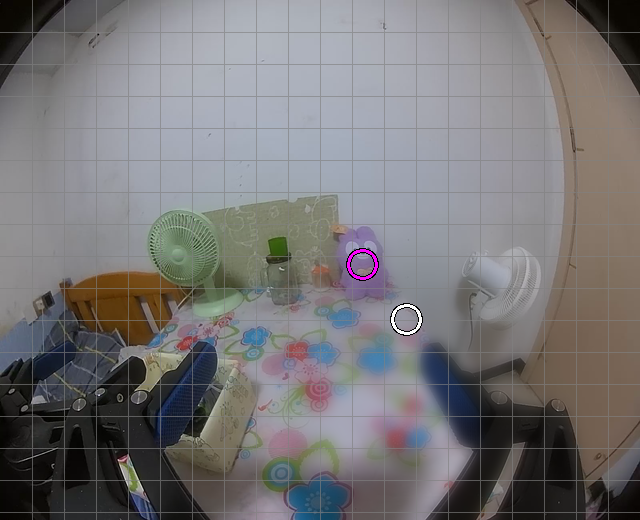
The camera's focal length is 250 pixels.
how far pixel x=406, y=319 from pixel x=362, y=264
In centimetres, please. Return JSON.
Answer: {"result_cm": 20.0}
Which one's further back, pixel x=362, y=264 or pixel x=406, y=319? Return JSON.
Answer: {"result": "pixel x=362, y=264"}
